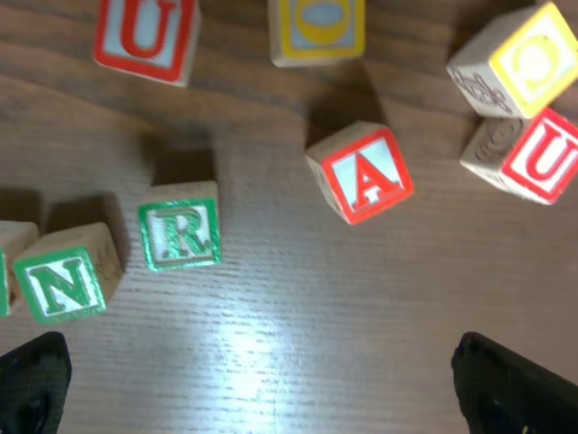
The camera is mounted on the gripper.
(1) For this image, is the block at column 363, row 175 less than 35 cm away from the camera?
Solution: yes
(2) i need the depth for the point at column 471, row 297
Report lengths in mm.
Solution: 214 mm
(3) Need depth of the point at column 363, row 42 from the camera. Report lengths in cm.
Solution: 14.0 cm
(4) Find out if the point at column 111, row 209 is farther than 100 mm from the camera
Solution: yes
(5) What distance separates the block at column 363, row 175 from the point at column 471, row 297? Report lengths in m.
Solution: 0.108 m
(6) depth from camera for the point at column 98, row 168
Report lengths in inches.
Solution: 6.5 in
